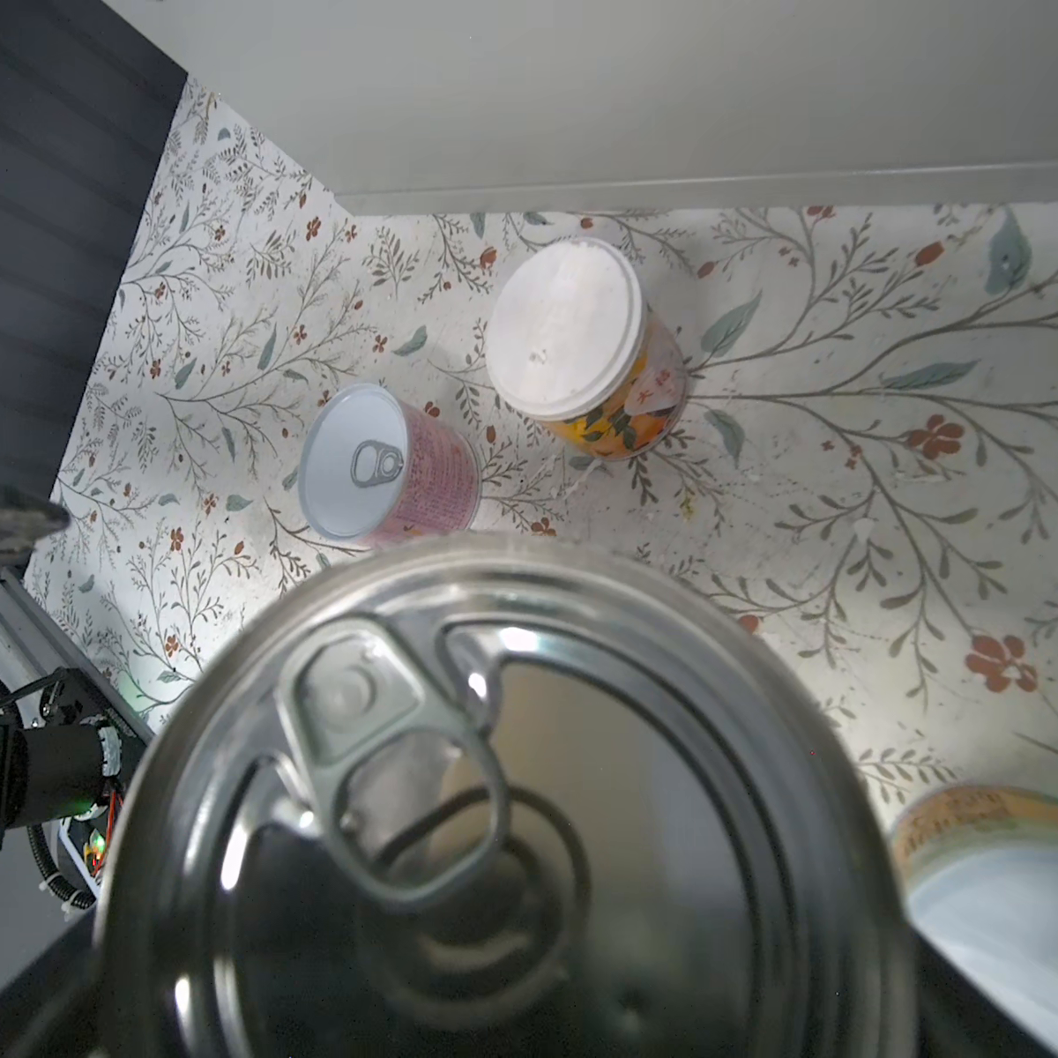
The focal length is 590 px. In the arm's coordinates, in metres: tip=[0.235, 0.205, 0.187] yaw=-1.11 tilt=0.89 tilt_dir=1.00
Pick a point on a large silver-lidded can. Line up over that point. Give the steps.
Large silver-lidded can: at (500, 821)
Going straight down, the gripper lands at: (489, 854)
Gap right in the image ≈ 0.017 m
Gap up in the image ≈ 0.010 m
Image right, in the arm's axes = (cos(yaw), sin(yaw)) = (cos(-1.11), sin(-1.11)) = (0.445, -0.896)
Image up, in the arm's axes = (-sin(yaw), cos(yaw)) = (0.896, 0.445)
Move = gap right × image right + gap up × image up = 0.017 × (0.445, -0.896) + 0.010 × (0.896, 0.445) = (0.017, -0.011) m
Target = tip + move = (0.235, 0.205) + (0.017, -0.011) = (0.252, 0.194) m
Distance to move = √(0.017² + (-0.011)²) = 0.02025 m
Lined up before moving (within 0.02 m)? 0.02025 ≥ 0.02, so no
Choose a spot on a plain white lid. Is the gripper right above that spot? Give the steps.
Plain white lid: at (564, 328)
Going straight down, the gripper lands at: (489, 854)
Gap right in the image ≈ -0.026 m (measured parallel to the ground, though from here the point appears right of the landing spot)
Gap up in the image ≈ 0.145 m
Image right, in the arm's axes = (cos(yaw), sin(yaw)) = (cos(-1.11), sin(-1.11)) = (0.445, -0.896)
Image up, in the arm's axes = (-sin(yaw), cos(yaw)) = (0.896, 0.445)
Move = gap right × image right + gap up × image up = -0.026 × (0.445, -0.896) + 0.145 × (0.896, 0.445) = (0.118, 0.088) m
Target = tip + move = (0.235, 0.205) + (0.118, 0.088) = (0.353, 0.293) m
Distance to move = √(0.118² + 0.088²) = 0.147 m
Lined up (within 0.02 m)? 0.147 ≥ 0.02, so no
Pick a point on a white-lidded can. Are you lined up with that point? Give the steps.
White-lidded can: at (388, 472)
Going straight down, the gripper lands at: (489, 854)
Gap right in the image ≈ -0.126 m
Gap up in the image ≈ 0.115 m
Image right, in the arm's axes = (cos(yaw), sin(yaw)) = (cos(-1.11), sin(-1.11)) = (0.445, -0.896)
Image up, in the arm's axes = (-sin(yaw), cos(yaw)) = (0.896, 0.445)
Move = gap right × image right + gap up × image up = -0.126 × (0.445, -0.896) + 0.115 × (0.896, 0.445) = (0.047, 0.164) m
Target = tip + move = (0.235, 0.205) + (0.047, 0.164) = (0.282, 0.369) m
Distance to move = √(0.047² + 0.164²) = 0.171 m
Lined up (within 0.02 m)? 0.171 ≥ 0.02, so no
